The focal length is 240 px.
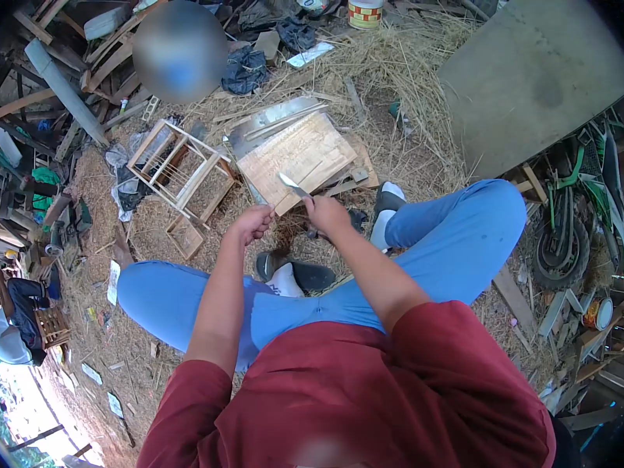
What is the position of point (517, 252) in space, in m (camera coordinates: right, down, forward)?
(0.941, 0.081, 0.790)

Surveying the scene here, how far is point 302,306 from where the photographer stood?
0.46 meters

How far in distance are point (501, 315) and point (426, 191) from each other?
66.8 centimetres

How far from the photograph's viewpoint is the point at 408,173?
2.799 ft

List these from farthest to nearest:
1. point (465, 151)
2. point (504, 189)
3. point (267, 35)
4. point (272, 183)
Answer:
1. point (267, 35)
2. point (465, 151)
3. point (272, 183)
4. point (504, 189)

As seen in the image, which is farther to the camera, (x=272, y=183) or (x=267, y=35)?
(x=267, y=35)

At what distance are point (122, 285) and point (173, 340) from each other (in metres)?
0.17

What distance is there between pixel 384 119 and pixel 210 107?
0.77 m

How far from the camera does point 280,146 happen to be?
0.63 metres

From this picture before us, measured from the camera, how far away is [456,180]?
2.586 ft

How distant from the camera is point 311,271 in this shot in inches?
32.54

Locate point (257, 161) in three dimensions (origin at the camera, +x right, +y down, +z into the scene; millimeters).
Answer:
(-146, -195, 616)

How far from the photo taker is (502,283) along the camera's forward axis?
77.5 cm

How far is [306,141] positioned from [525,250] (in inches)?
42.59

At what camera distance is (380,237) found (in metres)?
0.74

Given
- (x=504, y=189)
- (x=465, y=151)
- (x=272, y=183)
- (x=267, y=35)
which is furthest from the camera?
(x=267, y=35)

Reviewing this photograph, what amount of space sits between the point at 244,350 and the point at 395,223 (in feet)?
1.73

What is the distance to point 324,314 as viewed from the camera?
43.0 centimetres

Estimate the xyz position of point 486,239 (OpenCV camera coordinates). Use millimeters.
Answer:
(302, 8, 333)

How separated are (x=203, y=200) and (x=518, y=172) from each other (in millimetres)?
1366

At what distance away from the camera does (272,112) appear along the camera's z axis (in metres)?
0.68

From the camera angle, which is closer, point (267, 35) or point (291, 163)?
point (291, 163)
